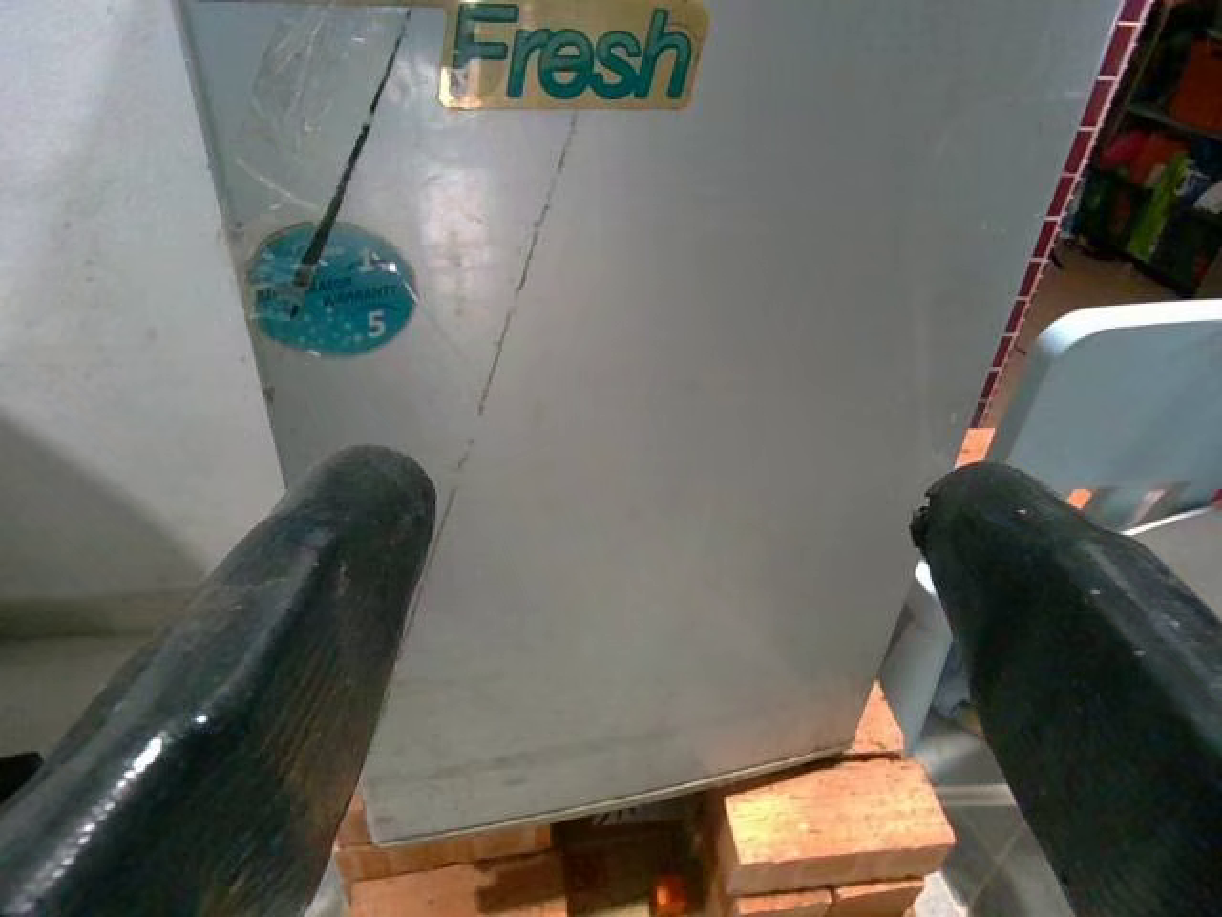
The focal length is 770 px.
(1) How far should the jaws open to grab the round blue sticker?
Solution: 7.2 cm or so.
(2) In this picture, how far from the camera is the round blue sticker?
Solution: 36.4 cm.
